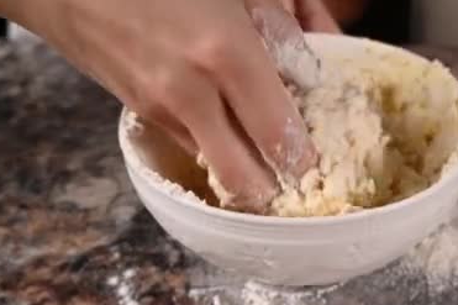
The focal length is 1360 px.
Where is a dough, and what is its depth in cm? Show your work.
Pixel: (378, 133)
Edge pixels: (220, 195), (457, 82)
Apparent size = sqrt((457 - 220)^2 + (195 - 82)^2) = 263 px
Actual size: about 14.9 cm
Depth = focal length * actual size / apparent size = 1360 * 14.9 / 263 = 77.0 cm
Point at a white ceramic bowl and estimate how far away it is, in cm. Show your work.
Pixel: (299, 235)
Edge pixels: (158, 220), (449, 210)
Apparent size = sqrt((449 - 158)^2 + (220 - 210)^2) = 291 px
Actual size: about 15.0 cm
Depth = focal length * actual size / apparent size = 1360 * 15.0 / 291 = 70.1 cm
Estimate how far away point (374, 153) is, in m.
0.750
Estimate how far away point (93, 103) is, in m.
0.932
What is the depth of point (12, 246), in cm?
78.7
